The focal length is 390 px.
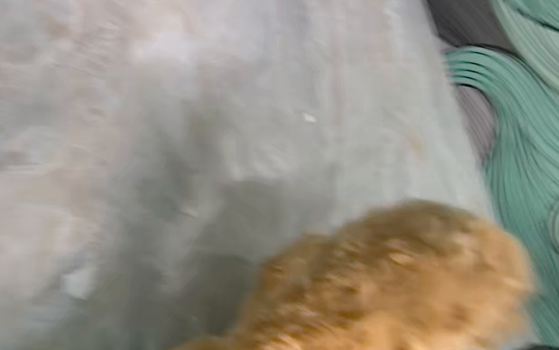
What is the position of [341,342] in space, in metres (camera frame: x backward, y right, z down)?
(-0.163, 0.023, 0.063)

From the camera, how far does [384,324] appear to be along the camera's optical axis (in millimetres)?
171

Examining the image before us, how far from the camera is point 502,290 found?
190mm

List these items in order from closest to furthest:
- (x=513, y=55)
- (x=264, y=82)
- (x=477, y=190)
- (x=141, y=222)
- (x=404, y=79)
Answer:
1. (x=141, y=222)
2. (x=264, y=82)
3. (x=404, y=79)
4. (x=477, y=190)
5. (x=513, y=55)

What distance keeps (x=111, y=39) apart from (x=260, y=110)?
13.2 centimetres

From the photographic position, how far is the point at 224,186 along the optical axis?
0.284 meters

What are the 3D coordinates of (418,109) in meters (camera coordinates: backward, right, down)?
(-0.533, 0.154, -0.070)

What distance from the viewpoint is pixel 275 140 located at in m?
0.336

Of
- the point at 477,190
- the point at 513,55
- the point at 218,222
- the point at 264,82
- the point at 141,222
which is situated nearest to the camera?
the point at 141,222

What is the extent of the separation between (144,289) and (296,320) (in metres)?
0.103

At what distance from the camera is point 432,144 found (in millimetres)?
536

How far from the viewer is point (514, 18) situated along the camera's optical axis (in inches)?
25.26

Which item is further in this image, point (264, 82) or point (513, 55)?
point (513, 55)

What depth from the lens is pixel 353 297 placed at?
17.1 centimetres

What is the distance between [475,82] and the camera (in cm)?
67.6

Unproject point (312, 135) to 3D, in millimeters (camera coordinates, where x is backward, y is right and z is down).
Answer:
(-374, 25, -32)

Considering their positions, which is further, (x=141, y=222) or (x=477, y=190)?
(x=477, y=190)

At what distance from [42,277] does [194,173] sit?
0.396ft

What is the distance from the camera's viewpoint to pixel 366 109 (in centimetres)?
45.1

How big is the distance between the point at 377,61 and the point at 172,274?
1.159 feet

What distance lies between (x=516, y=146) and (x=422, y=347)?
56.3 centimetres

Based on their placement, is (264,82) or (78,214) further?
(264,82)

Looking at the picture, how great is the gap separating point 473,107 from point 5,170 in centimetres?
65.9
